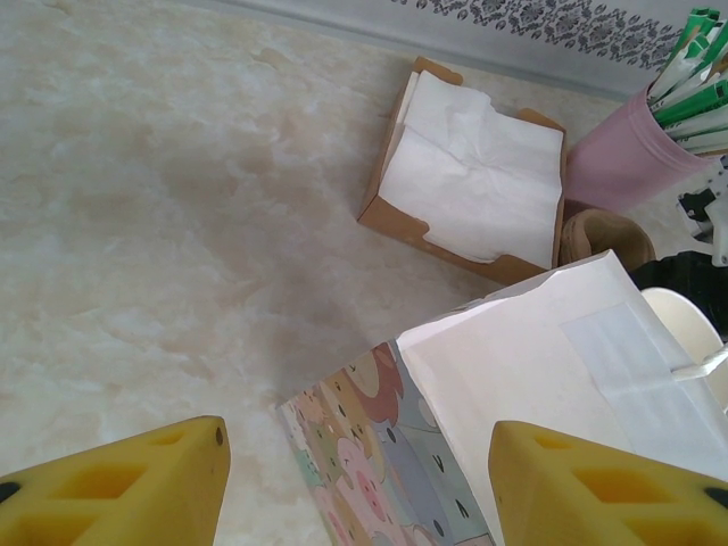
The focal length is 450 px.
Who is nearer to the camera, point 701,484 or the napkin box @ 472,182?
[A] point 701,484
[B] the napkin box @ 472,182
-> A
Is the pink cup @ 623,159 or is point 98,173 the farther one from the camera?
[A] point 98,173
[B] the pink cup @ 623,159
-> B
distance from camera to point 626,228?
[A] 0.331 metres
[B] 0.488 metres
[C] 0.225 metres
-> B
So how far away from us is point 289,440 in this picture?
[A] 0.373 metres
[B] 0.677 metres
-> A
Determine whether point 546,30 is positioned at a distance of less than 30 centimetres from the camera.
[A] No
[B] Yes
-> A
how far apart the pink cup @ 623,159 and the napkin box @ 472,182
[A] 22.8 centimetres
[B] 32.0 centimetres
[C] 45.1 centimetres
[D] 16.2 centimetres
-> D
